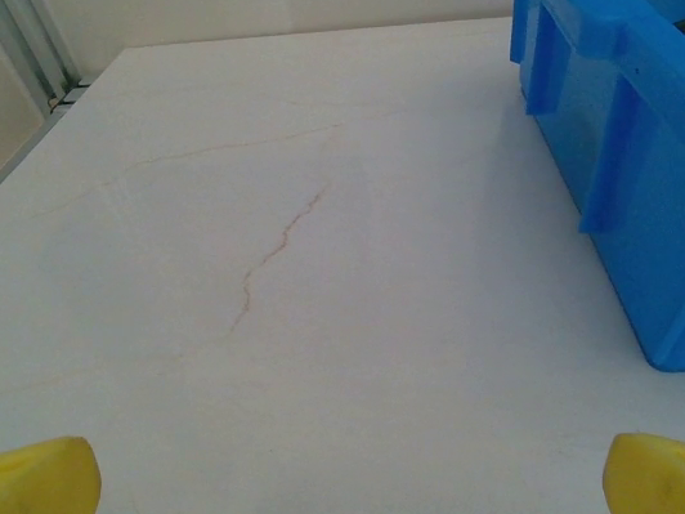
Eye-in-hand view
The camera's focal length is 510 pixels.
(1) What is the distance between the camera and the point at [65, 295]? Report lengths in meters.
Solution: 0.235 m
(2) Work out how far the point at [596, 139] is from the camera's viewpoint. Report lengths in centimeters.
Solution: 19.6 cm
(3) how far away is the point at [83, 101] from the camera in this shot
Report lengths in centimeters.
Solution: 38.8 cm
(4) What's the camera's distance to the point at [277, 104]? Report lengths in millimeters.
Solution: 344 mm
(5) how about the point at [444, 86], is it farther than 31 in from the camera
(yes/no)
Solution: No
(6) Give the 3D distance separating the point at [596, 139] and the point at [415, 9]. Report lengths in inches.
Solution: 10.8 in
